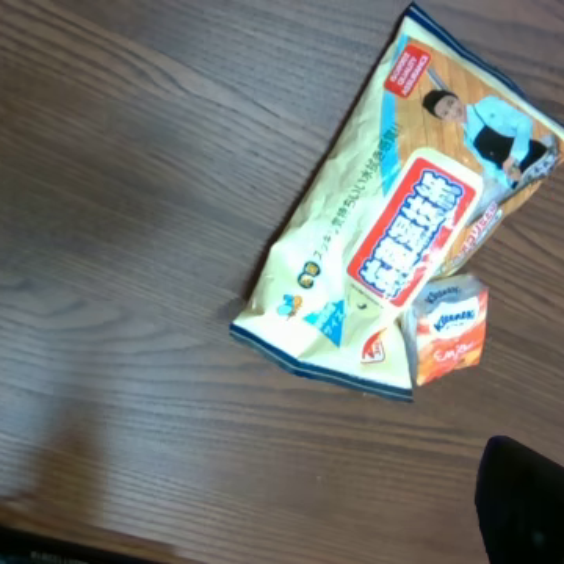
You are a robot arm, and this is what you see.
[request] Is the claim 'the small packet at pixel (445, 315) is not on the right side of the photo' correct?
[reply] No
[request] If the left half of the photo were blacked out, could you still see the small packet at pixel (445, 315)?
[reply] Yes
